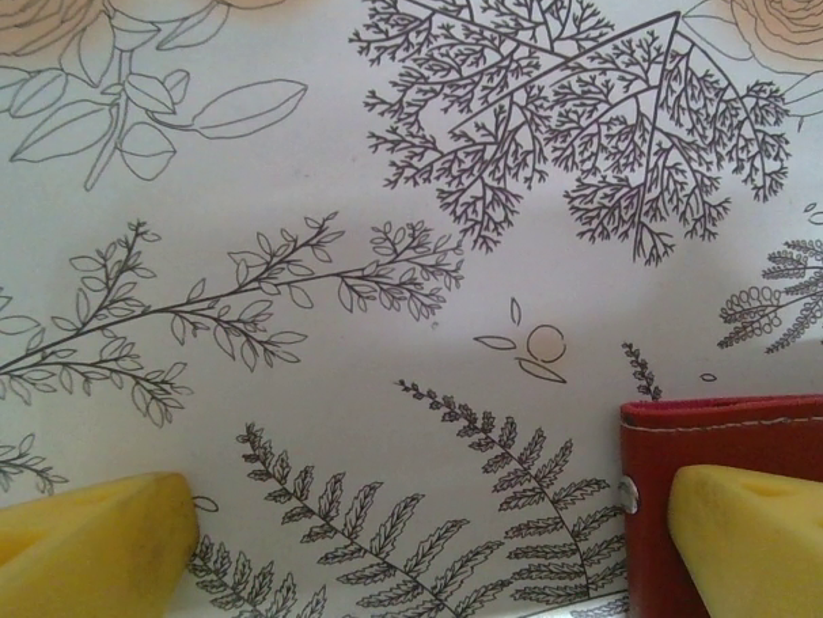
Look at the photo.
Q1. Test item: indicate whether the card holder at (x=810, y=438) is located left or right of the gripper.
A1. right

